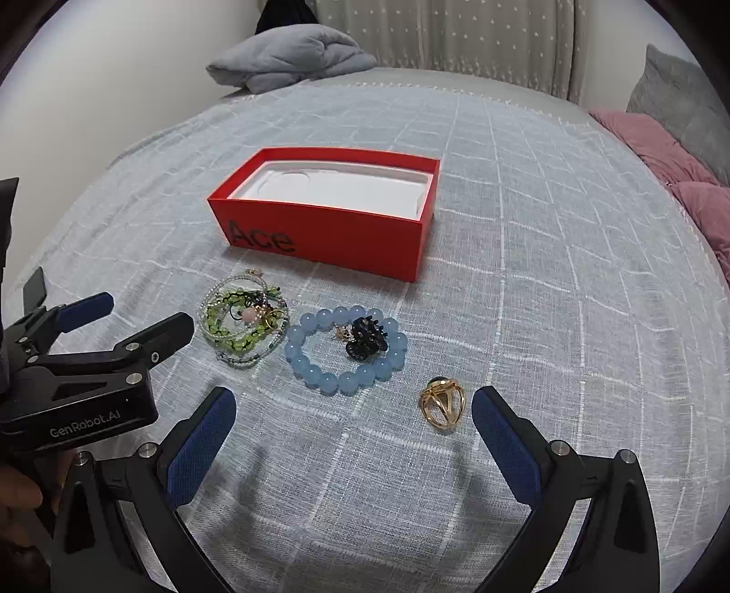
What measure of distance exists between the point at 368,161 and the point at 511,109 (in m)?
0.638

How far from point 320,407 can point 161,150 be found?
0.777 meters

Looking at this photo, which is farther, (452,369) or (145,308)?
(145,308)

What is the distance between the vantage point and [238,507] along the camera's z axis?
115 mm

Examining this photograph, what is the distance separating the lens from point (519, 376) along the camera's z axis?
15.8cm

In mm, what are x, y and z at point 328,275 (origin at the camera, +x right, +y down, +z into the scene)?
(-29, -17, 220)

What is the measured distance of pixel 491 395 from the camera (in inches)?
3.80

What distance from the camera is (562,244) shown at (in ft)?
0.751

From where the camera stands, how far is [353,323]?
0.174 metres

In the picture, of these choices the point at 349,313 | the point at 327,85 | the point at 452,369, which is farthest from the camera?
the point at 327,85

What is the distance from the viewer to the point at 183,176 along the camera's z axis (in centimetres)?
37.8

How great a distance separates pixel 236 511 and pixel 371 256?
193 mm

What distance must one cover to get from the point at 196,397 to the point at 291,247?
0.139 metres

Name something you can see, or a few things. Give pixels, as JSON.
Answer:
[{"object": "folded grey blanket", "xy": [292, 59]}, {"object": "blue bracelet", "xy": [319, 375]}, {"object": "ring", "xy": [443, 404]}]

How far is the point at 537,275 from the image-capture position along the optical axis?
206 millimetres

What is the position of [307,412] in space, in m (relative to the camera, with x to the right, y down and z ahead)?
(-0.034, 0.068, 0.153)

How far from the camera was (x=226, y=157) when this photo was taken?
1.292 feet
